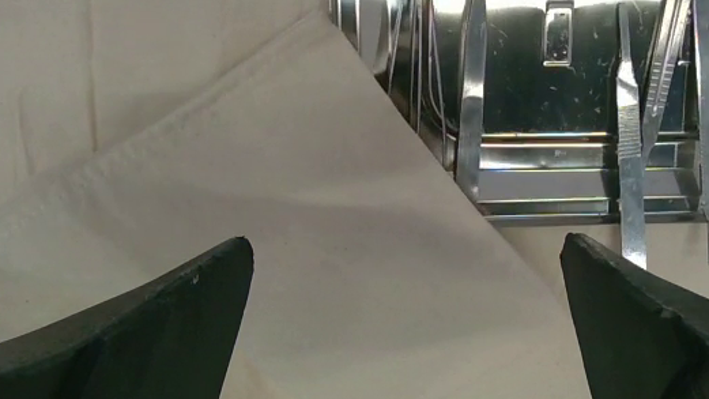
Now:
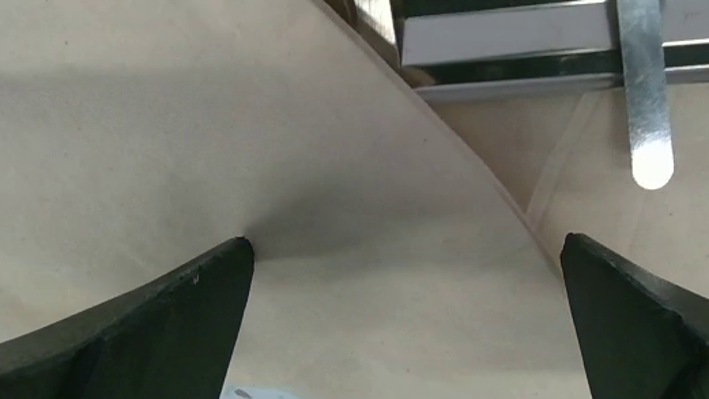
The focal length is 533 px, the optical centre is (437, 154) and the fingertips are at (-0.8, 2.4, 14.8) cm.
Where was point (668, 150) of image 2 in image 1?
[644, 262]
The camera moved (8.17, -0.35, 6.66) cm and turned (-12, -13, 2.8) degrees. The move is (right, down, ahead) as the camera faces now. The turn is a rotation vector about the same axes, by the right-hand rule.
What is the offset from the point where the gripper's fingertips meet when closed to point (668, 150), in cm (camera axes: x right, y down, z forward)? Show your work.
Same point in image 1: (644, 262)
Lens distortion: small
Corrected for the turn = (644, 262) rotated by (12, 13, -2.8) degrees = (797, 140)
Parallax in x = 797 − 668 = 129 px
Pixels from centre = 797 − 437 = 360 px
Depth = (focal length × move right − pixels from centre × move ahead) / parallax = (533 × 8.17 − 360 × 6.66) / 129 = (4354.61 − 2397.6) / 129 = 1957.01 / 129 = 15.2 cm
Right of the camera = (x − centre x) × depth / focal length = (668 − 437) × 15.2 / 533 = 6.6 cm
Down from the camera = (y − centre y) × depth / focal length = (150 − 154) × 15.2 / 533 = -0.1 cm
From the fingertips = (right, down, depth) − fingertips = (6.6, -0.1, 15.2) − (-0.8, 2.4, 14.8) = (7.4, -2.5, 0.4) cm
Is that point where the fingertips would close? no
